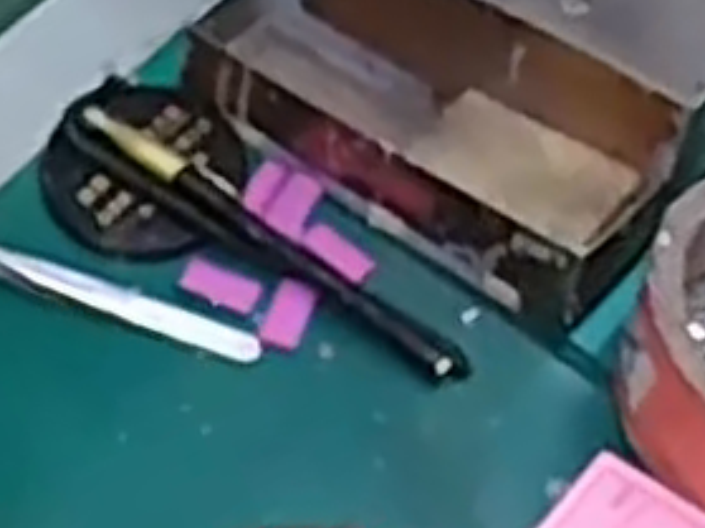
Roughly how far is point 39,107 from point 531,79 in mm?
171

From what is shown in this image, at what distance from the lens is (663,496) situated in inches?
21.36

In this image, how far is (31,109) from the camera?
0.616 metres

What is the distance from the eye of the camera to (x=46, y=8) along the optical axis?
650 millimetres

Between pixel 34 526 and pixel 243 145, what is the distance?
154 millimetres

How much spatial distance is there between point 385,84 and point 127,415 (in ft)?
0.507

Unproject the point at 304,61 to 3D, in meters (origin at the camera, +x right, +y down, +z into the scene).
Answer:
(-0.017, -0.073, 0.641)

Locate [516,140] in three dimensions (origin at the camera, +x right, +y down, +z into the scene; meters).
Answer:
(0.053, -0.040, 0.587)

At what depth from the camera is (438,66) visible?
0.606 m

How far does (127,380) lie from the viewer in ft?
1.857

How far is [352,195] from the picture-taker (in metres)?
0.600

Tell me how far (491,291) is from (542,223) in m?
0.032

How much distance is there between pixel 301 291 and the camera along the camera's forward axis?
58.2 cm

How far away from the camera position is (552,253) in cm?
55.5

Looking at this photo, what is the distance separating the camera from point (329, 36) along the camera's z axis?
636mm

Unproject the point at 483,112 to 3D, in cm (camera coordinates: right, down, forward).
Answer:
(4.3, -5.0, 59.4)

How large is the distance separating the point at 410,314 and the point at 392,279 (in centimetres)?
1.4

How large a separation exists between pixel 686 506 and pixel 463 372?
0.078 meters
